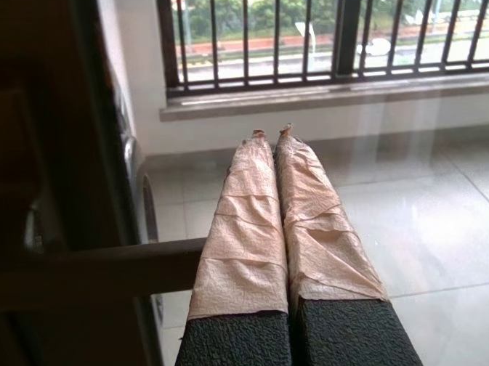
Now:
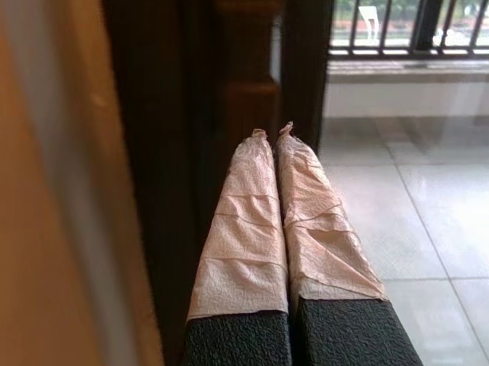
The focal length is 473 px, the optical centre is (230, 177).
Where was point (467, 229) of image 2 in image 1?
[399, 246]
